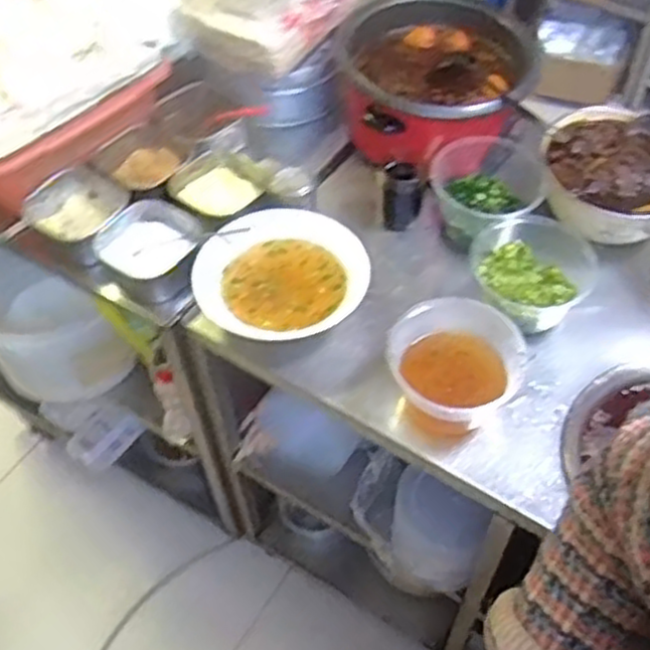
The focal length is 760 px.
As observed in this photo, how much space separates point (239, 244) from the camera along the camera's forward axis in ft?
2.994

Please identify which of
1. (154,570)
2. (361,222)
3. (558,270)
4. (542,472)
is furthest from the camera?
(154,570)

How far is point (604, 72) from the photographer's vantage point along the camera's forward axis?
217.2 centimetres

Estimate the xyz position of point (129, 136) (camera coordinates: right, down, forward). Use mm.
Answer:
(-242, -235, 1022)

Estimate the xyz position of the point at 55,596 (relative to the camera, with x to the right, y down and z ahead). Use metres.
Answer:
(-0.516, 0.525, 1.505)

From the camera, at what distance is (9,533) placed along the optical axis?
1533mm

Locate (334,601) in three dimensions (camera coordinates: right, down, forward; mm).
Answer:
(17, 507, 1374)

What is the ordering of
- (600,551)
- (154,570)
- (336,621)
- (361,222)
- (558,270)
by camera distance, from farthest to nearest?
(154,570), (336,621), (361,222), (558,270), (600,551)

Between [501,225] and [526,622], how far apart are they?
23.19 inches

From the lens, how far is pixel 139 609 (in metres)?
1.511

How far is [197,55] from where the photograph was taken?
1.074 meters

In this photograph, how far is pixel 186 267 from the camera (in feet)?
3.052

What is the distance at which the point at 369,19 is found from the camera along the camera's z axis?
1.035 m

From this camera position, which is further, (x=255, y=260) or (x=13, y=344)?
(x=13, y=344)

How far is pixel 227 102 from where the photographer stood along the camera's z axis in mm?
1090

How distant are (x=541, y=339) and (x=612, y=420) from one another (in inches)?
4.99

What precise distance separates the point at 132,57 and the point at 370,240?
364mm

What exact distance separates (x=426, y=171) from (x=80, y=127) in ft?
1.367

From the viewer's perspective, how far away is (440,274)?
3.271 ft

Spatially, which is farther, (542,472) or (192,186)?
(192,186)

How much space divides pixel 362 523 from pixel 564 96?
5.760ft

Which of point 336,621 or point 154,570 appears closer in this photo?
point 336,621

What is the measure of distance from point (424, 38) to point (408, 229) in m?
0.297
